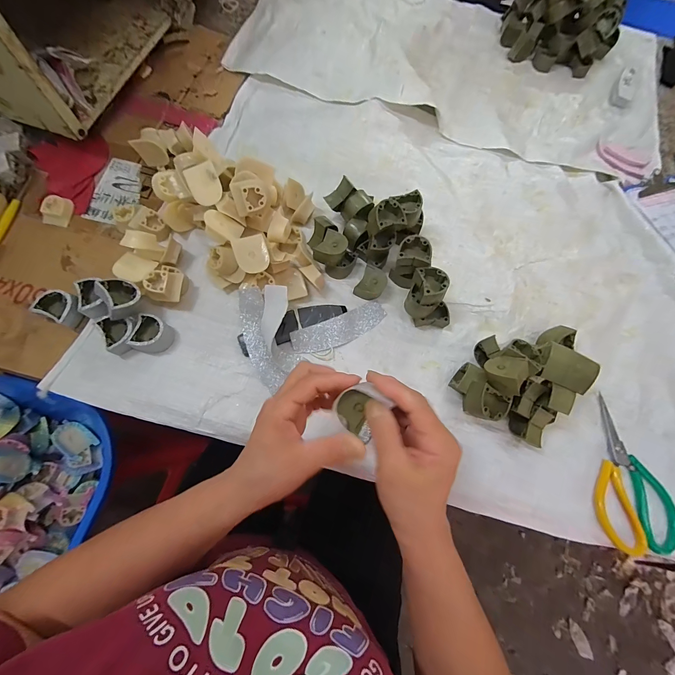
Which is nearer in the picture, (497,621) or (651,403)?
(651,403)

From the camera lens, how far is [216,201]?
1.340 ft

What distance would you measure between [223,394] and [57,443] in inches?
12.25

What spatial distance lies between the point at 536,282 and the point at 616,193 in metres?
0.250

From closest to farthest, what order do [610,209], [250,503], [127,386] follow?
[250,503] < [127,386] < [610,209]

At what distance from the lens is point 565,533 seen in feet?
1.244

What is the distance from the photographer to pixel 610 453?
41.0cm

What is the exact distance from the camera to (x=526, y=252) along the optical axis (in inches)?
20.33

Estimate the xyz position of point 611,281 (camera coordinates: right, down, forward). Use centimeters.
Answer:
(45.2, -9.4, 50.4)

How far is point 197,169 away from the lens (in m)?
0.394

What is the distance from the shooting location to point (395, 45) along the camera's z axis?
0.623 meters

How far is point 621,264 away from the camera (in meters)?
0.507

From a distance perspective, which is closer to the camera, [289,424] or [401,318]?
[289,424]

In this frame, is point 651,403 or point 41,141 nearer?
point 651,403

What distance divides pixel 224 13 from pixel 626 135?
88.3 centimetres

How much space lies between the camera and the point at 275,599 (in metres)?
0.220

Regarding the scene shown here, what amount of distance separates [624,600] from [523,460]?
1083 millimetres

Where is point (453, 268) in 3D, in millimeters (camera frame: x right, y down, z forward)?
(189, -113, 496)

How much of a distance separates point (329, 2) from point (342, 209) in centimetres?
59.2

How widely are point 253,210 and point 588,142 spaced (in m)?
0.685

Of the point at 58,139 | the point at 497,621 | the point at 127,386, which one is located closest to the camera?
the point at 127,386

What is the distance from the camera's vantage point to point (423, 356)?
1.455ft

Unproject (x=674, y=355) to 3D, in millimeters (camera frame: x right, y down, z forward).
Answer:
(506, 26, 458)
